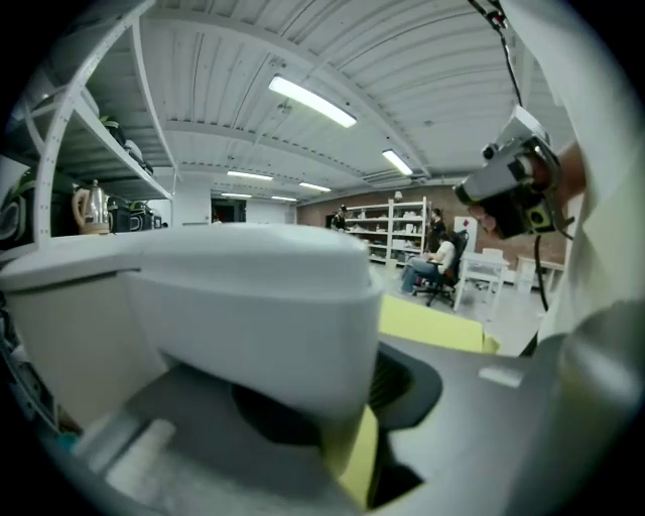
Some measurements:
Question: what is distance of pixel (419, 190) to the camera
1: 6.2 feet
2: 12.8 feet
3: 1.4 feet
4: 3.0 feet
Answer: 2: 12.8 feet

Question: For this image, determine the depth of pixel (376, 173).
1: 29.6 feet
2: 64.1 feet
3: 6.3 feet
4: 13.7 feet
Answer: 4: 13.7 feet

Question: Depth of pixel (412, 315) from the viewer?
1: 1.4 feet
2: 2.3 feet
3: 0.9 feet
Answer: 1: 1.4 feet

Question: Tell me the distance from the viewpoint to pixel (323, 158).
1: 40.5 feet
2: 21.2 feet
3: 5.8 feet
4: 11.1 feet
Answer: 4: 11.1 feet

